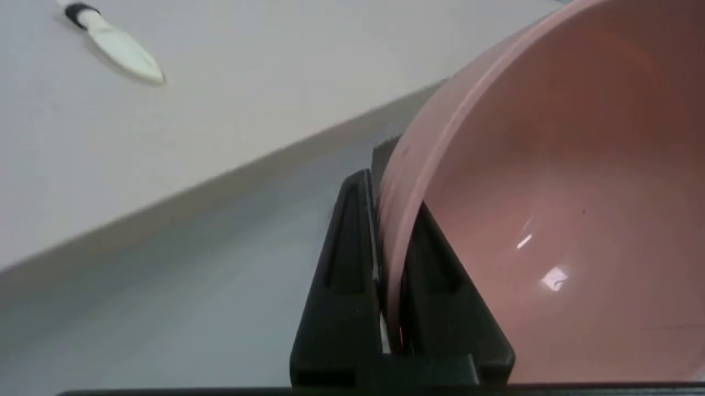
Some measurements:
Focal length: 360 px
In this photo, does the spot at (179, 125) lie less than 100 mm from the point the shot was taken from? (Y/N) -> N
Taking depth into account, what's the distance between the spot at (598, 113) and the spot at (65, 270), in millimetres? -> about 242 mm
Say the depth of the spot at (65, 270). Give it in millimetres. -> about 174 mm
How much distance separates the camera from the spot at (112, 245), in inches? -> about 7.1 in
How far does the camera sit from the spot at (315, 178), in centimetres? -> about 28.3 cm
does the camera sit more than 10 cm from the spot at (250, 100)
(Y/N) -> Y
